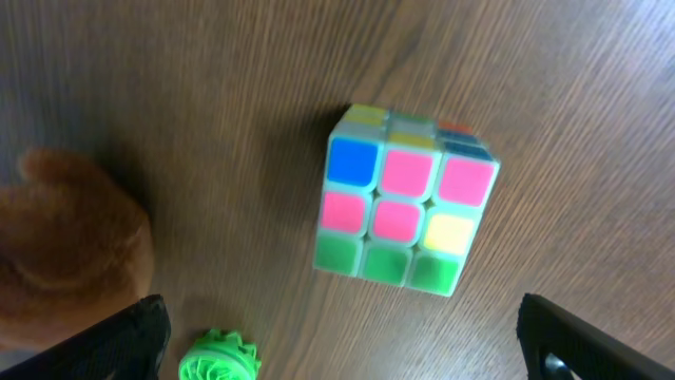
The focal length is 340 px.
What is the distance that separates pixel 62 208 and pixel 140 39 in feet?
0.29

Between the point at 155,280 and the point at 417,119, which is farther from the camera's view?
the point at 155,280

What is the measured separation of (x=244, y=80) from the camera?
0.17 metres

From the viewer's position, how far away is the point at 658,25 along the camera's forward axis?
134 millimetres

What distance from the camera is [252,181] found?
0.624 ft

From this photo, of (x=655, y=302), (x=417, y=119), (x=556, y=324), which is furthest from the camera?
(x=655, y=302)

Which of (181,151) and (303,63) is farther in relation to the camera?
(181,151)

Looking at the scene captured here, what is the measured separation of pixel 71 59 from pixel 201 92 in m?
0.07

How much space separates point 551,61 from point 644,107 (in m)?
0.04

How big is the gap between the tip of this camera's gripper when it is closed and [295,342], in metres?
0.16

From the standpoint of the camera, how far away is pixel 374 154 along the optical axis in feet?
0.37

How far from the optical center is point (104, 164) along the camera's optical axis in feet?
0.66

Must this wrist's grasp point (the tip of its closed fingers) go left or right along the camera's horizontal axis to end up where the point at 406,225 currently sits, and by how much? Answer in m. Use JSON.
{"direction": "right", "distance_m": 0.026}

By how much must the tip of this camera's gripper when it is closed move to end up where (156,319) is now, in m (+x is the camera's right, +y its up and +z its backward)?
(-0.047, 0.001, 0.006)

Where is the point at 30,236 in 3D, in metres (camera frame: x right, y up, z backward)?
(-0.134, -0.021, -0.149)

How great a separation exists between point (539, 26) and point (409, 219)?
0.10 meters

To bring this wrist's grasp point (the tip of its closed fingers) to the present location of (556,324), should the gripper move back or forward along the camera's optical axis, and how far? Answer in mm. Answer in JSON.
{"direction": "back", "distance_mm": 17}

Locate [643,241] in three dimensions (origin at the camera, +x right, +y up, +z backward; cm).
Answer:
(15.5, -2.6, -16.9)

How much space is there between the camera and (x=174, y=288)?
0.23 meters

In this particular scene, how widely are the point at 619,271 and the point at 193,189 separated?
23.6 cm

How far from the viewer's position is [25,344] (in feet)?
0.54

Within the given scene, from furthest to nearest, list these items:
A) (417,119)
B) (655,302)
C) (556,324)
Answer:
(655,302), (417,119), (556,324)

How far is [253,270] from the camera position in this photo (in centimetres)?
21.6

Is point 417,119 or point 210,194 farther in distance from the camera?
point 210,194

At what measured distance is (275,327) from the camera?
0.765 ft

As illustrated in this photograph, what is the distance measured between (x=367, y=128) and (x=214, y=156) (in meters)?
0.10

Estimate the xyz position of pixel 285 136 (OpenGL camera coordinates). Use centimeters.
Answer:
(-2.5, 2.7, -17.7)
